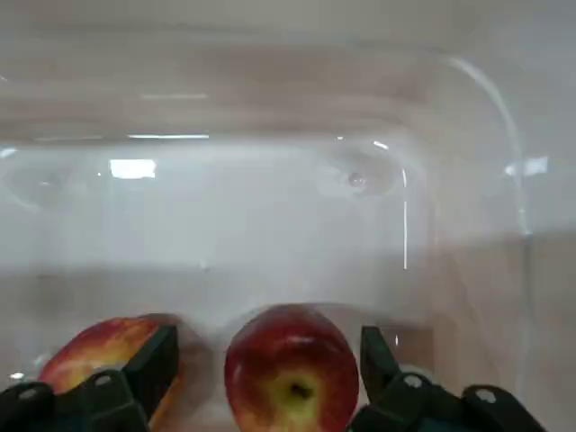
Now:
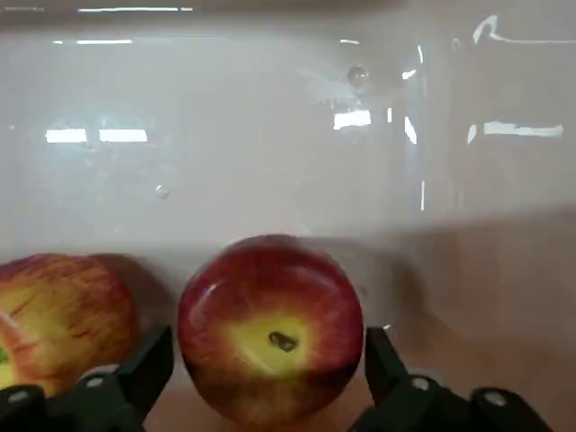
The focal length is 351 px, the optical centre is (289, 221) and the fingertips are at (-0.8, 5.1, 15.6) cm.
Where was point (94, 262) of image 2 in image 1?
[153, 324]
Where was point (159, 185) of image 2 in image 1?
[202, 264]
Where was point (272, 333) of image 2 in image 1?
[293, 387]
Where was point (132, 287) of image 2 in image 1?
[179, 340]
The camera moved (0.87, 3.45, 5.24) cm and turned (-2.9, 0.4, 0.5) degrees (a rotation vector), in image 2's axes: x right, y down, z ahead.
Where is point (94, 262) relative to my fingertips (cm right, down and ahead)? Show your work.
Same point in image 1: (153, 324)
Lens distortion: small
Corrected for the turn = (153, 324) rotated by (2.9, -0.4, -0.5) degrees = (153, 306)
Shift in x = 153 - 94 = 59 px
Pixels from centre = 153 - 289 = -136 px
Depth = (focal length * move right - pixels from centre * move ahead) / shift = (351 * 0.87 - (-136) * 5.24) / 59 = (305.37 - (-712.64)) / 59 = 1018.01 / 59 = 17.3 cm
Right of the camera = (x - centre x) * depth / focal length = (94 - 289) * 17.3 / 351 = -9.6 cm
Down from the camera = (y - centre y) * depth / focal length = (262 - 221) * 17.3 / 351 = 2.0 cm
From the fingertips = (right, down, depth) - fingertips = (-9.6, 2.0, 17.3) - (-0.8, 5.1, 15.6) = (-8.8, -3.1, 1.7) cm
Would closing now pinch that exact spot? no
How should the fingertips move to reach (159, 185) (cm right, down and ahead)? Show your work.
Same point in image 1: (202, 264)
Lens distortion: small
Corrected for the turn = (202, 264) rotated by (2.9, -0.4, -0.5) degrees = (200, 247)
Shift in y = 247 - 185 = 62 px
Pixels from centre = 247 - 221 = 26 px
Depth = (focal length * move down - pixels from centre * move ahead) / shift = (351 * 3.45 - 26 * 5.24) / 62 = (1210.95 - 136.24) / 62 = 1074.71 / 62 = 17.3 cm
Right of the camera = (x - centre x) * depth / focal length = (159 - 289) * 17.3 / 351 = -6.4 cm
Down from the camera = (y - centre y) * depth / focal length = (185 - 221) * 17.3 / 351 = -1.8 cm
From the fingertips = (right, down, depth) - fingertips = (-6.4, -1.8, 17.3) - (-0.8, 5.1, 15.6) = (-5.6, -6.9, 1.7) cm
Would closing now pinch that exact spot? no
